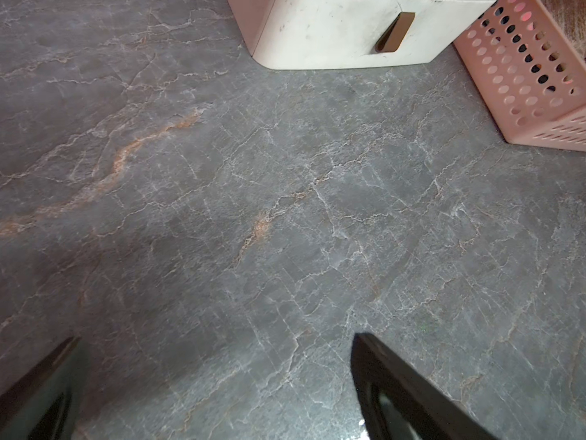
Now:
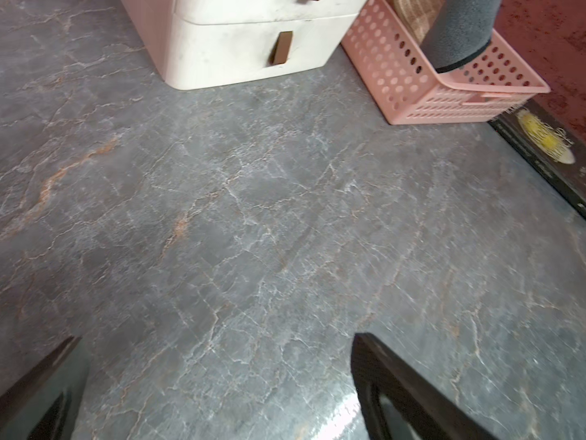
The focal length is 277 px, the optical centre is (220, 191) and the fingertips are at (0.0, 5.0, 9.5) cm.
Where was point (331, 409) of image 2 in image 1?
out of view
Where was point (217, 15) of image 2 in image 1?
out of view
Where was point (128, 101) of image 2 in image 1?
[212, 74]
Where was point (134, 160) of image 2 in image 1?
[214, 141]
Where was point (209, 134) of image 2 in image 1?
[298, 124]
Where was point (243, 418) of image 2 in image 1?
out of view
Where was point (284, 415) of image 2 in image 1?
out of view
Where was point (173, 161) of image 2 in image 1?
[257, 149]
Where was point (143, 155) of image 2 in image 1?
[224, 137]
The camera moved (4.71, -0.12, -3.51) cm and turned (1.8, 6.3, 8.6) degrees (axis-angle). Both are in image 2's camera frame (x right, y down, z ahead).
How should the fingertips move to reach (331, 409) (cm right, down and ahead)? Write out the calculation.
Same point in image 1: out of view, so can't triangulate
Depth ≈ 21.1 cm
Right of the camera ≈ 8.5 cm
Down from the camera ≈ 15.6 cm
From the fingertips = (right, down, depth) − fingertips = (8.5, 15.6, 21.1) − (0.0, 5.0, 9.5) = (8.5, 10.6, 11.6) cm
Would the fingertips close on that exact spot? no
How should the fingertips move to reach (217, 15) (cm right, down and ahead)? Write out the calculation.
Same point in image 1: out of view, so can't triangulate
Depth ≈ 25.9 cm
Right of the camera ≈ -0.2 cm
Down from the camera ≈ -15.4 cm
From the fingertips = (right, down, depth) − fingertips = (-0.2, -15.4, 25.9) − (0.0, 5.0, 9.5) = (-0.2, -20.4, 16.4) cm
Would the fingertips close on that exact spot? no
